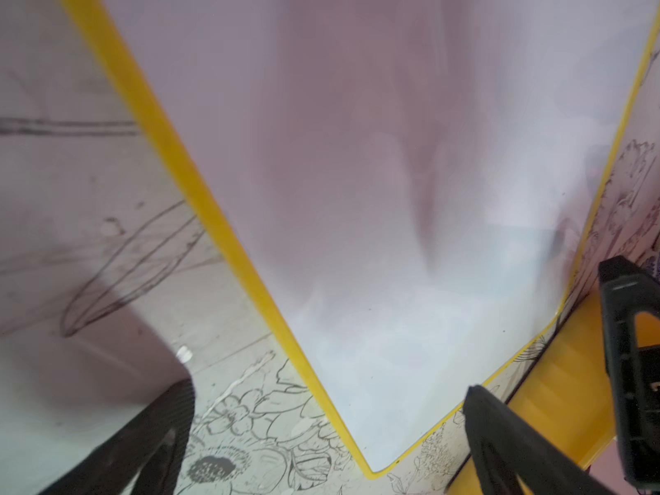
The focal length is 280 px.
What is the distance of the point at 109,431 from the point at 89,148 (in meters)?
0.083

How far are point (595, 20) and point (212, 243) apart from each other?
0.545 feet

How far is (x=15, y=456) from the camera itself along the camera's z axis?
78 millimetres

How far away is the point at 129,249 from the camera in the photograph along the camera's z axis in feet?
0.225

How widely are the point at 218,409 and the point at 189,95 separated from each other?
0.332 feet

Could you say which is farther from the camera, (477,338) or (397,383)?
(477,338)

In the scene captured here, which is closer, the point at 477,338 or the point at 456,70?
the point at 456,70

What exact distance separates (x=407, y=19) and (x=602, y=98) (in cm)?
13.2

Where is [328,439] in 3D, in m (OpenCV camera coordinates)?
(-0.001, 0.102, 0.159)

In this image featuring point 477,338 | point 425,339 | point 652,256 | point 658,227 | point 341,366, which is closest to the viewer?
point 341,366

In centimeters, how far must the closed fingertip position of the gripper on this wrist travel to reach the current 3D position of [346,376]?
4.3

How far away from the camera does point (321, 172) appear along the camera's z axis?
3.25 inches

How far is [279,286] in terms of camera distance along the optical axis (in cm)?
9.4

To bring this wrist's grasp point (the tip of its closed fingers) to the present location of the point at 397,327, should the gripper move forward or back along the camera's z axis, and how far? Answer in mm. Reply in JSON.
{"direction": "forward", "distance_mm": 44}

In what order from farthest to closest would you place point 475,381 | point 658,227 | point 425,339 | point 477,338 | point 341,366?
point 658,227 → point 475,381 → point 477,338 → point 425,339 → point 341,366

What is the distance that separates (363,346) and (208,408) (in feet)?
0.225

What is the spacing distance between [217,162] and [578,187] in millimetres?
205

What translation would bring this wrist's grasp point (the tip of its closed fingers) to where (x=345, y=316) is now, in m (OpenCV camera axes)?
(0.007, -0.022, 0.021)

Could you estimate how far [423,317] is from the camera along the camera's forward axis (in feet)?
0.481

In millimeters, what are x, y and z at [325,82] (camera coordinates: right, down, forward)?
(-1, -41, 72)

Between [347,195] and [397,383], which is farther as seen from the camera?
[397,383]

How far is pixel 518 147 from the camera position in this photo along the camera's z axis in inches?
4.78

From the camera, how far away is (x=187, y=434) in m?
0.094

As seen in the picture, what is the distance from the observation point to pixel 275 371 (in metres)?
0.113

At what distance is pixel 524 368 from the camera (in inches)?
11.55

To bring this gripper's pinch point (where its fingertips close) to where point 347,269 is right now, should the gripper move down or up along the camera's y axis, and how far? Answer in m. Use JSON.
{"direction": "up", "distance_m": 0.041}

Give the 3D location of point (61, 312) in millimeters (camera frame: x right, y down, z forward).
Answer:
(-65, 15, 68)
